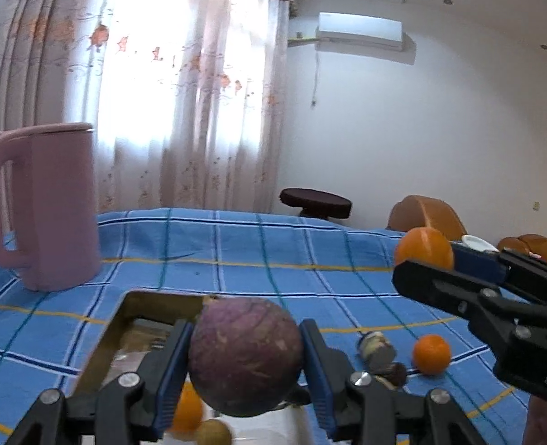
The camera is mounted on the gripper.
**Question:** Is the spot at (100, 293) less than 0.57 meters from the camera? Reply YES or NO.
**Answer:** YES

**Question:** Less than 1 meter from the camera: is that where the spot at (212, 91) is? Reply YES or NO.
**Answer:** NO

**Question:** Camera-to-spot at (113, 128) range?
**Answer:** Relative to the camera, the spot at (113, 128) sits at a depth of 0.962 meters.

